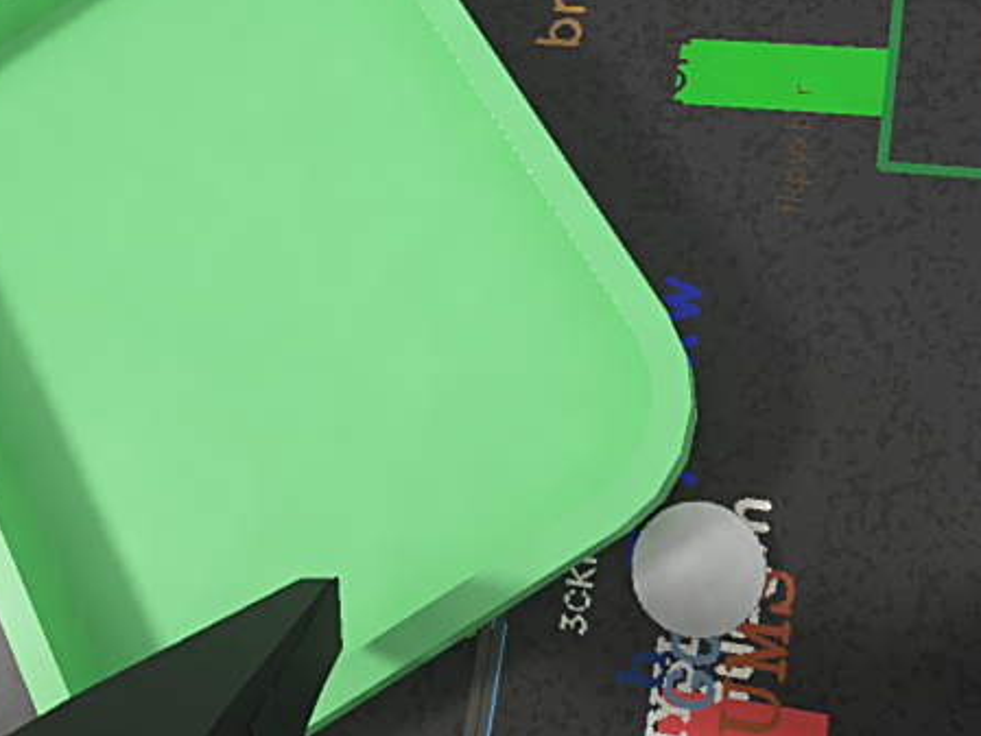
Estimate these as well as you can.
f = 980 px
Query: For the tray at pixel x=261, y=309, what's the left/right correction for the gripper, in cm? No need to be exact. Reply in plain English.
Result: The left/right displacement of the tray relative to the tool tip is 7 cm left.
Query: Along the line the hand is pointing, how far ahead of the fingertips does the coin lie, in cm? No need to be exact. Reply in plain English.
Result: Along where the gripper points, the separation between its tips and the coin is 1 cm.
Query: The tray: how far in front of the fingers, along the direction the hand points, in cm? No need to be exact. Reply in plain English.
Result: Measured along the approach axis, the fingertips are short of the tray by 4 cm.
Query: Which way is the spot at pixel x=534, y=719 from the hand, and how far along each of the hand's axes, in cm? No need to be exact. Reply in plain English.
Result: From the current fingertip position, the spot at pixel x=534, y=719 is reached by moving 2 cm left, 2 cm down and 1 cm forward.
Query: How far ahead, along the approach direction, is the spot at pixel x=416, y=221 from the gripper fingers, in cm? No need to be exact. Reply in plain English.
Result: For the fingertips to be even with the spot at pixel x=416, y=221, the arm must advance 4 cm.
